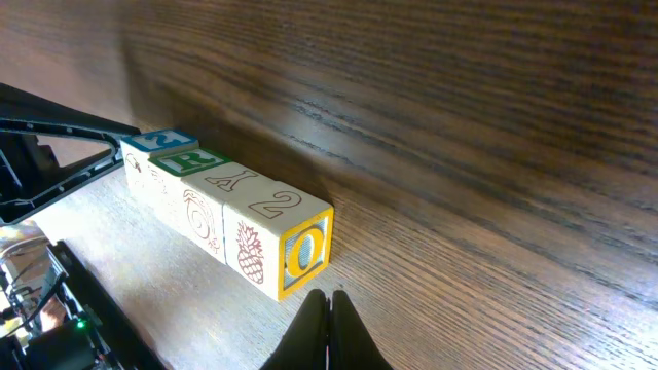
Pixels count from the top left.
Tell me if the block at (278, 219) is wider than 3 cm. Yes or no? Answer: Yes.
